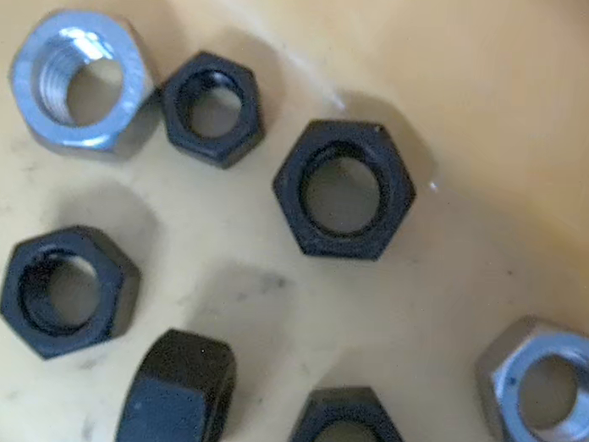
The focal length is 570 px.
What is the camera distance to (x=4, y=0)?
121mm

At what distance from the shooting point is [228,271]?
114mm

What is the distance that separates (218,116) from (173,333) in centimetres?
4.1

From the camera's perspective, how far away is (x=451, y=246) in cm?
11.4

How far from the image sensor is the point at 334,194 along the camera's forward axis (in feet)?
0.37

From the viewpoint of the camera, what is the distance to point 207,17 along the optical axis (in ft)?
0.39

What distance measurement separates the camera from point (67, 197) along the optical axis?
11.6cm

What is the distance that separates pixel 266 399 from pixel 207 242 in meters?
0.03

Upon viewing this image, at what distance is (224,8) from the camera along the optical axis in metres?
0.12

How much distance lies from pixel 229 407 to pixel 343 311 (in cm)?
2.8

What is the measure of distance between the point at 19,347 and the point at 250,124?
6.0 centimetres

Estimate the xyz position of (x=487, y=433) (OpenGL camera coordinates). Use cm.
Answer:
(3.9, -4.0, -11.0)

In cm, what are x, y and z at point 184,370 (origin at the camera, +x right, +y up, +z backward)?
(-1.8, -2.3, -9.3)

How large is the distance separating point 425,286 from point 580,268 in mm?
29

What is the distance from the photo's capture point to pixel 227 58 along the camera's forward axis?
0.383ft

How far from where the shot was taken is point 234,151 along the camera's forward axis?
10.8cm

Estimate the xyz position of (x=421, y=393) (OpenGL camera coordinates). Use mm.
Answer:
(26, -32, -111)
